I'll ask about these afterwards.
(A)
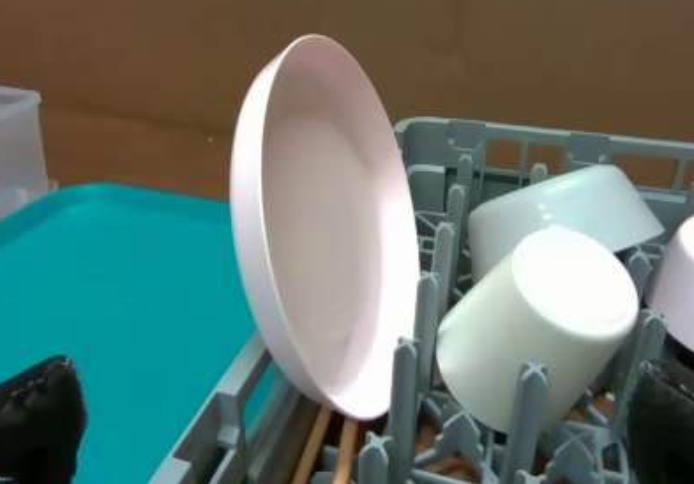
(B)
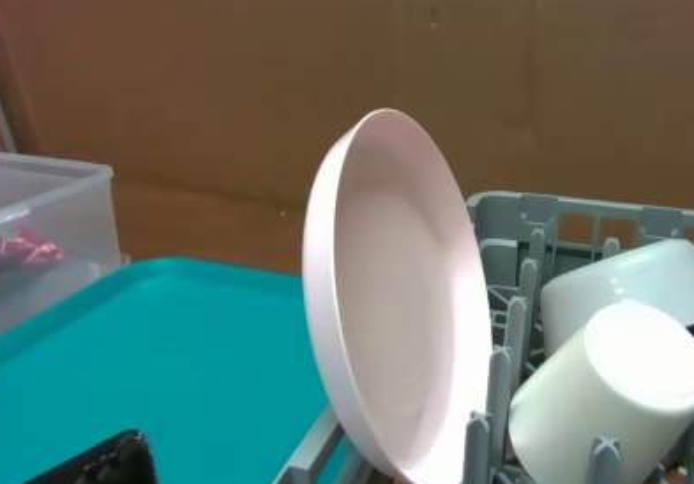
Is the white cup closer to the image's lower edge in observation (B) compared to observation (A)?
yes
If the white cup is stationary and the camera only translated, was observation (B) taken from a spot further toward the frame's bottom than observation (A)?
no
